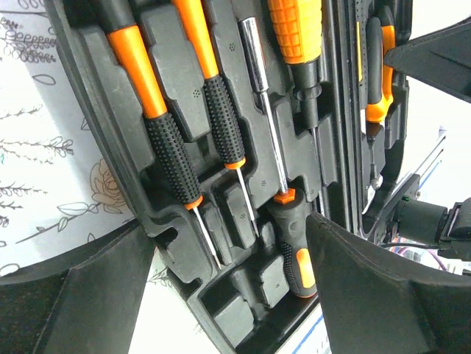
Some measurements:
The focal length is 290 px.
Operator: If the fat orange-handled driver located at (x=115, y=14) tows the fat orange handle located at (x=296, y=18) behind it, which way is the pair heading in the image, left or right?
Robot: Left
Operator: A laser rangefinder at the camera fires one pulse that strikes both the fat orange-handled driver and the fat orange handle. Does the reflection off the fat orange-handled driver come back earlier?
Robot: Yes
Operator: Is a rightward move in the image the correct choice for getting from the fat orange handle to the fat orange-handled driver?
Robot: No
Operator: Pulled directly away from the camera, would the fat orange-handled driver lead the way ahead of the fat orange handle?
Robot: No
